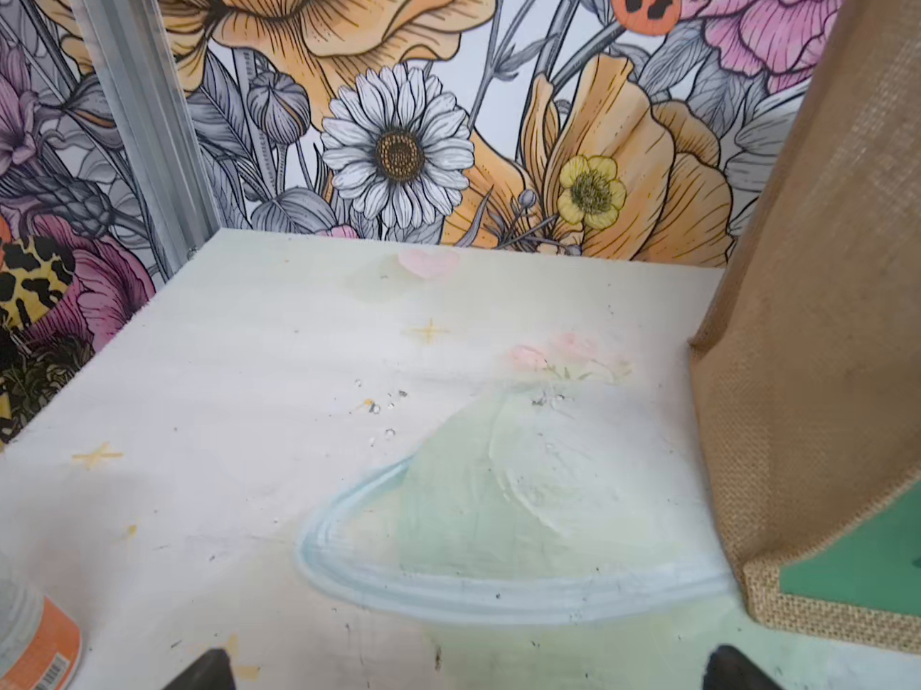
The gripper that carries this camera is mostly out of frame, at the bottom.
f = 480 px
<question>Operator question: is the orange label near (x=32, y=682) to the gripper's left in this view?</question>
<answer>Yes</answer>
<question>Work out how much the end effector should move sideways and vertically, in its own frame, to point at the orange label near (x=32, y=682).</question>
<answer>Move 14.1 cm left and 5.3 cm down.</answer>
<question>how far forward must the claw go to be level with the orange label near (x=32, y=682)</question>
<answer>About 3.6 cm, forward only.</answer>
